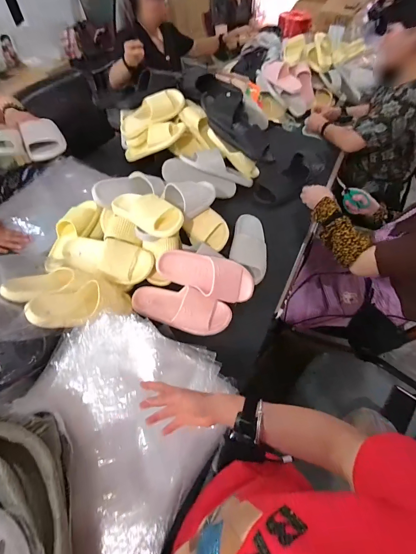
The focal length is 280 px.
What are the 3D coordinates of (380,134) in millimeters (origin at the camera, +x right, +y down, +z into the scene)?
(717, -595, 1155)

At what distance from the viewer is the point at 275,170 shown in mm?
1027

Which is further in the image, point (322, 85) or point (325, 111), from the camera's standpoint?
point (322, 85)

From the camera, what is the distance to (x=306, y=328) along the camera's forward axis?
1.030 metres

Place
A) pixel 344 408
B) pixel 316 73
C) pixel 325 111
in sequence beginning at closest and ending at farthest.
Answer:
1. pixel 344 408
2. pixel 325 111
3. pixel 316 73

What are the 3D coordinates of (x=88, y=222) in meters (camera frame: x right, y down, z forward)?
(-0.352, -0.160, 0.817)

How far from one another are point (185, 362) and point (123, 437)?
179mm

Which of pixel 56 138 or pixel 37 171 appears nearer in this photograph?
pixel 56 138

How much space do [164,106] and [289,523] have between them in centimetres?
112.8

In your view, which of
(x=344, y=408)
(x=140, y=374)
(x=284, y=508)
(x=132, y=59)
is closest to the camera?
(x=284, y=508)

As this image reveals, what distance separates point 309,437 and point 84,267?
2.167 feet

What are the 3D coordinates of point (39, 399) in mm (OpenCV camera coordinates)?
(-319, 231, 524)

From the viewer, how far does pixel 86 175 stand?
3.540ft

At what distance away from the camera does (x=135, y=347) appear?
59.0 centimetres

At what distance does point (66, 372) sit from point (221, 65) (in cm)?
273.0

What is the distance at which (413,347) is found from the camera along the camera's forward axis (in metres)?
1.478

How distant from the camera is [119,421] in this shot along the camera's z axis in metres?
0.542

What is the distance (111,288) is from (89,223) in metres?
0.245

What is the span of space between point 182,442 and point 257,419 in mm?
201

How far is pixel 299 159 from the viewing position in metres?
1.036

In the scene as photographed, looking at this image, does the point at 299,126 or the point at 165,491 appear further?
the point at 299,126

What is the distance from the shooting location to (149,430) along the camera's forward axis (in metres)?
0.539

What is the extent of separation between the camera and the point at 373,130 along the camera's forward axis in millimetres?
1143
